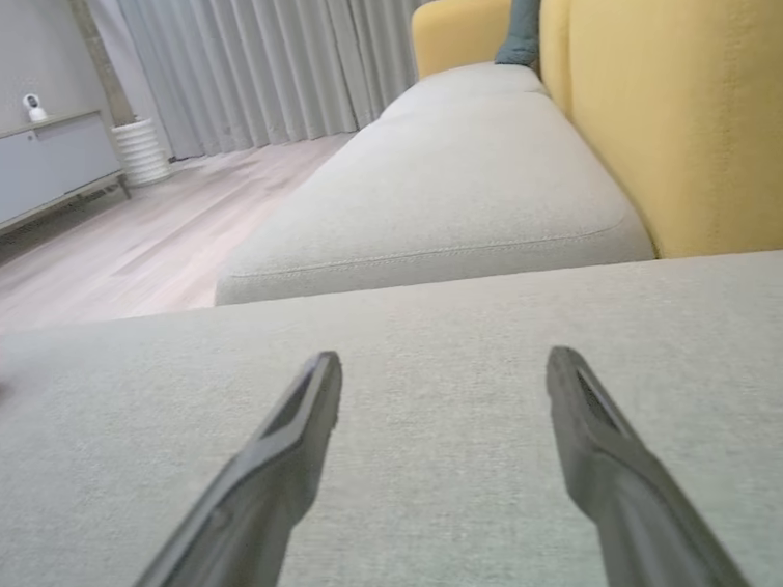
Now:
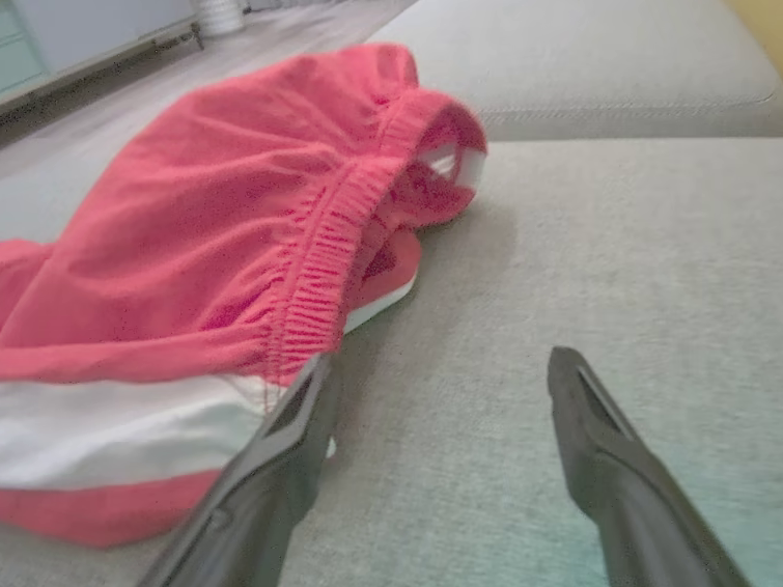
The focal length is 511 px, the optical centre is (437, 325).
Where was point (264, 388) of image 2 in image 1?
hidden
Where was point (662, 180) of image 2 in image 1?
[528, 314]
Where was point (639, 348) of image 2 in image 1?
[510, 451]
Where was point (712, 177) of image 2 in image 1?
[564, 308]
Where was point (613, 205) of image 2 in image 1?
[492, 339]
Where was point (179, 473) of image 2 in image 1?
out of view
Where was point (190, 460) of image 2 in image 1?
hidden
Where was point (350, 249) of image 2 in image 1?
hidden
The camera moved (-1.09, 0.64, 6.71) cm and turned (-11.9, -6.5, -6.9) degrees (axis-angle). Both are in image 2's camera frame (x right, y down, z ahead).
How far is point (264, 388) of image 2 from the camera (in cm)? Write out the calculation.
In image 1: hidden, so can't triangulate
Estimated depth ≈ 14.0 cm
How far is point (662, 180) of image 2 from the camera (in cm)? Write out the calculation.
In image 1: (528, 314)
Lens distortion: small
Without the rotation = (528, 314) rotated by (11.9, 6.5, 6.9) degrees = (600, 220)
Shift in x = 600 - 662 = -62 px
Pixels from centre = 600 - 437 = 163 px
Depth = (focal length × move right - pixels from centre × move ahead) / shift = (511 × (-1.09) - 163 × 6.71) / (-62) = (-556.99 - 1093.73) / (-62) = -1650.72 / (-62) = 26.6 cm
